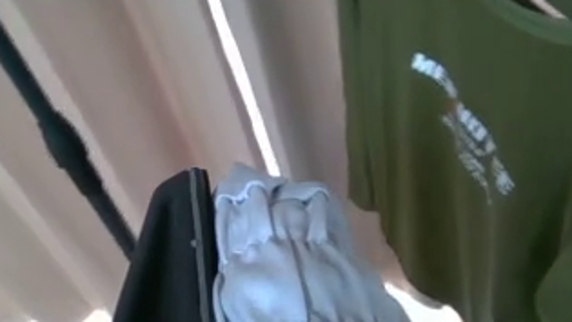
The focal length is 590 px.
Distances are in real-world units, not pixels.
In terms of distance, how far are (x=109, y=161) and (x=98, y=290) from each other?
0.419m

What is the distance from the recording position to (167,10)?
2.212 feet

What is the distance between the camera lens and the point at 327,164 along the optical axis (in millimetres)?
934

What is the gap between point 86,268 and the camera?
3.446ft

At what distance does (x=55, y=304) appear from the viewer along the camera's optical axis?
1163 millimetres

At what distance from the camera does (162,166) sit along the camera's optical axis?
33.53 inches

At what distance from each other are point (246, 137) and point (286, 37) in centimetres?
16.5

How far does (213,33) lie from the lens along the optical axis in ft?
2.272

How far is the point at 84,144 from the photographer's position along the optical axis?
21.13 inches

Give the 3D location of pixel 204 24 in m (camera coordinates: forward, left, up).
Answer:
(0.682, 0.096, 0.155)

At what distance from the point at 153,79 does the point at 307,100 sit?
207mm

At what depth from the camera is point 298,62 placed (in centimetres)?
75.8

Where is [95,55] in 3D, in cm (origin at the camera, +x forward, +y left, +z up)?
(68.2, 22.7, 12.6)

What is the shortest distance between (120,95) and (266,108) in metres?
0.186

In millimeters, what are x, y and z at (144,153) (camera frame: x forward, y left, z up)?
(815, 201, 11)

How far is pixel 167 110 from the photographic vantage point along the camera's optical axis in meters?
0.793
